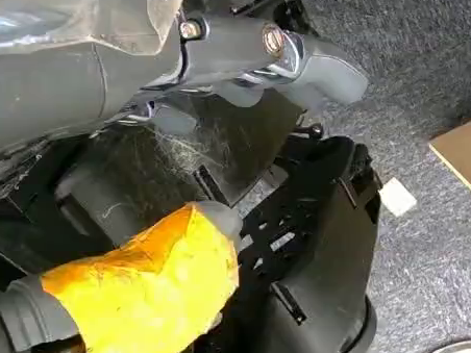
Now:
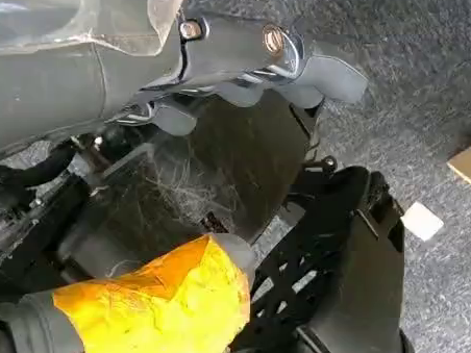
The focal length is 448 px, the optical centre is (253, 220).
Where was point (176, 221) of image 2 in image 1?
[170, 171]
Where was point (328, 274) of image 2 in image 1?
[306, 236]
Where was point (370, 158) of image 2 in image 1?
[355, 130]
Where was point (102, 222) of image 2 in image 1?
[101, 164]
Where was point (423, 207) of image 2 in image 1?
[400, 184]
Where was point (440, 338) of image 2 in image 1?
[399, 310]
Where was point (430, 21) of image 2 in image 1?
out of view
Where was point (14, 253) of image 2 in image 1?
[20, 184]
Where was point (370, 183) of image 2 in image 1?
[354, 154]
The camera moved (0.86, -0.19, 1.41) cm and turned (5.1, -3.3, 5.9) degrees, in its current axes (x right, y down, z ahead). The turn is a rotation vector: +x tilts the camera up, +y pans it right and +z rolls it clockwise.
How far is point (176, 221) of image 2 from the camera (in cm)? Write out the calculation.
Match in image 1: (170, 171)
Lens distortion: small
Corrected for the turn = (170, 171) rotated by (-5.1, 3.3, -5.9) degrees = (194, 219)
Parallax in x = 194 − 176 = 18 px
Pixels from centre = 194 − 253 = -59 px
Depth = (focal length × move right − pixels from centre × move ahead) / parallax = (448 × 0.86 − (-59) × 1.41) / 18 = (385.28 − (-83.19)) / 18 = 468.47 / 18 = 26.0 cm
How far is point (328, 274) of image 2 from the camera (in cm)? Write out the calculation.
Match in image 1: (306, 236)
Lens distortion: small
Corrected for the turn = (306, 236) rotated by (-5.1, 3.3, -5.9) degrees = (336, 269)
Parallax in x = 336 − 328 = 8 px, too small to triangulate
Depth by eye ≈ 36.4 cm
